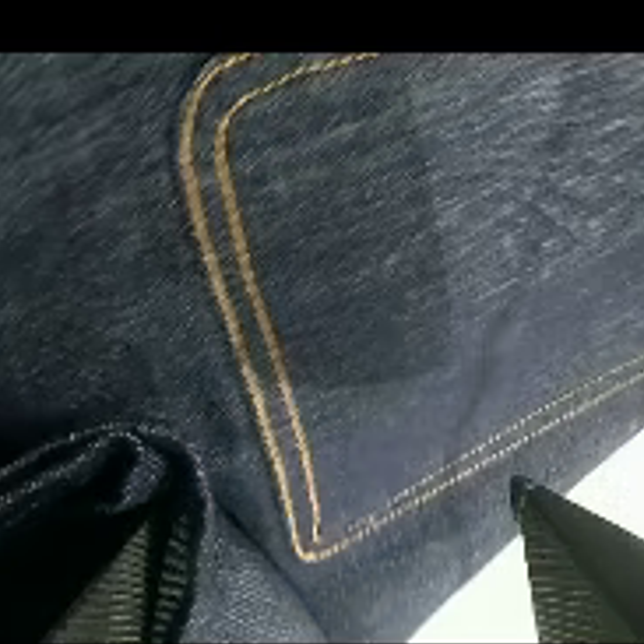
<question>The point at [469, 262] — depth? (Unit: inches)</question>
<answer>~11.6 in</answer>
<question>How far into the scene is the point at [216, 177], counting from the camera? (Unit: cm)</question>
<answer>~22.6 cm</answer>
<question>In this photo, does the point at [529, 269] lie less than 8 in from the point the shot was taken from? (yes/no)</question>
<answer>No</answer>
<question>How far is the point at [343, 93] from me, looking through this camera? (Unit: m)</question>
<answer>~0.238 m</answer>
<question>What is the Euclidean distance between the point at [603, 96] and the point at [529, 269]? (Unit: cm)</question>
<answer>~6.4 cm</answer>
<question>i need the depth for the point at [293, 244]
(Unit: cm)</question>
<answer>~24.8 cm</answer>
